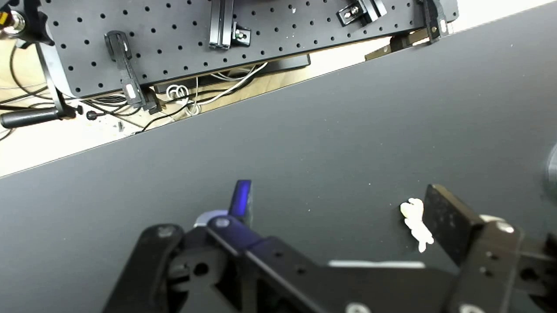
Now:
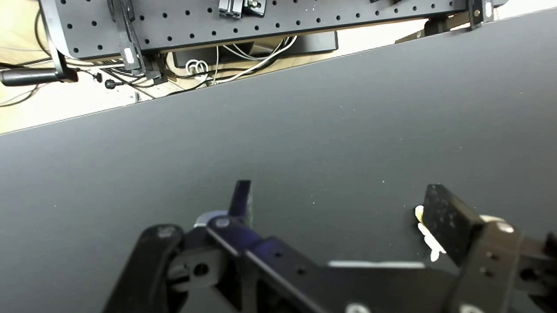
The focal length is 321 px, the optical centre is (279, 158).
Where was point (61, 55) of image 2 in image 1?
[60, 95]
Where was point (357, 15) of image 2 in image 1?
[332, 38]
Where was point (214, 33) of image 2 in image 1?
[205, 64]
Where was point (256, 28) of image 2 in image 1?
[243, 56]
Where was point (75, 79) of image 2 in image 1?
[74, 116]
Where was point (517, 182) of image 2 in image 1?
[485, 172]
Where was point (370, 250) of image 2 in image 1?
[364, 248]
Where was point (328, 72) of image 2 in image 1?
[311, 90]
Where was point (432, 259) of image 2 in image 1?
[420, 250]
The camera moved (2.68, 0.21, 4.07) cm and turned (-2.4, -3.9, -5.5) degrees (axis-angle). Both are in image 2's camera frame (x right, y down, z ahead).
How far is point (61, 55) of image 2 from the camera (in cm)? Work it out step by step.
Match in image 1: (60, 95)
Lens distortion: small
With the camera's turn undone = (60, 95) rotated by (2.4, 3.9, 5.5) degrees = (96, 65)
Parallax in x = 96 - 61 = 35 px
Pixels from centre = 96 - 279 = -183 px
Depth = (focal length · move right - pixels from centre · move ahead) / parallax = (321 · 2.68 - (-183) · 4.07) / 35 = (860.28 - (-744.81)) / 35 = 1605.09 / 35 = 45.9 cm
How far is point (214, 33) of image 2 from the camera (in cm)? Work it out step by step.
Match in image 1: (205, 64)
Lens distortion: small
With the camera's turn undone = (205, 64) rotated by (2.4, 3.9, 5.5) degrees = (237, 45)
Parallax in x = 237 - 214 = 23 px
Pixels from centre = 237 - 279 = -42 px
Depth = (focal length · move right - pixels from centre · move ahead) / parallax = (321 · 2.68 - (-42) · 4.07) / 23 = (860.28 - (-170.94)) / 23 = 1031.22 / 23 = 44.8 cm
